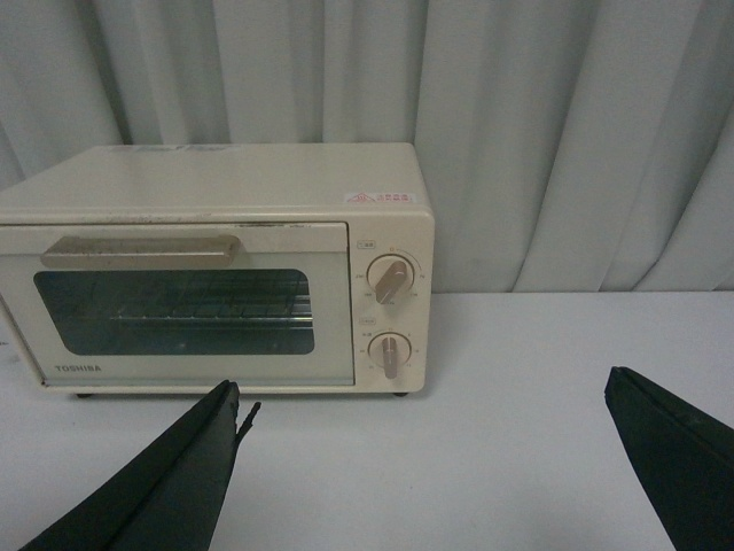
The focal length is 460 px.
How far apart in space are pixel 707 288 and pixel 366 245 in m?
0.534

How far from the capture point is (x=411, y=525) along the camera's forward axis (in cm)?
34.3

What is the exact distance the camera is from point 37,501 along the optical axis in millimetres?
362

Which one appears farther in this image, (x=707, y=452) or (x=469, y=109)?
(x=469, y=109)

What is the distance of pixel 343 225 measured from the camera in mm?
331

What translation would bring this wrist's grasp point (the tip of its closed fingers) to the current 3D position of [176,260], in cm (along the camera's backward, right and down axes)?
(-21.2, -13.9, -3.7)

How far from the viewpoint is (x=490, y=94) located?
1.528ft

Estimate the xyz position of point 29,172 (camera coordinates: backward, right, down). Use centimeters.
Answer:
(-50.8, -38.1, -12.2)

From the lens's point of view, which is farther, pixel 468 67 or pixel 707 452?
pixel 468 67

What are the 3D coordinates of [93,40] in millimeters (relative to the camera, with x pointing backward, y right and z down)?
(-460, -279, -244)

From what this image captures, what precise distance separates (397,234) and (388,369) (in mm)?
121

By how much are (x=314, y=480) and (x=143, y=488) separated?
1.104ft

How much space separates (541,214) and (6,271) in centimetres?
52.7

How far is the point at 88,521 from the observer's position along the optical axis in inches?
2.47

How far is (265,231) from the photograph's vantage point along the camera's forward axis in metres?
0.331

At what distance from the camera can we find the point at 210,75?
470mm

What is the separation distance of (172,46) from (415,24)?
0.239 meters

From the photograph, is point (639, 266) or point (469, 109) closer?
point (469, 109)

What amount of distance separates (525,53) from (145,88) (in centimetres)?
39.6

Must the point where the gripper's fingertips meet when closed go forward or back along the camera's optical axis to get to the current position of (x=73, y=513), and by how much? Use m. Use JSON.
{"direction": "back", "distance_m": 0.036}

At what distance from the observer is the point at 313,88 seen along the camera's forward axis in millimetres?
471

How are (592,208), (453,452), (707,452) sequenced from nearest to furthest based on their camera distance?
(707,452), (453,452), (592,208)

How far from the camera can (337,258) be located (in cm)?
34.7

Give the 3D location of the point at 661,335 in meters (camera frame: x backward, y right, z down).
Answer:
(-0.538, 0.348, 0.065)

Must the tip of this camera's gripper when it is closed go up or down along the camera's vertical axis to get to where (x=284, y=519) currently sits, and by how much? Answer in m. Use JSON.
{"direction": "down", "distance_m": 0.160}

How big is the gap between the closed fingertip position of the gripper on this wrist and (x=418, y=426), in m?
0.345

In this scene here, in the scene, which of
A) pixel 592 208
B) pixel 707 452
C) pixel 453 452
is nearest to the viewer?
pixel 707 452
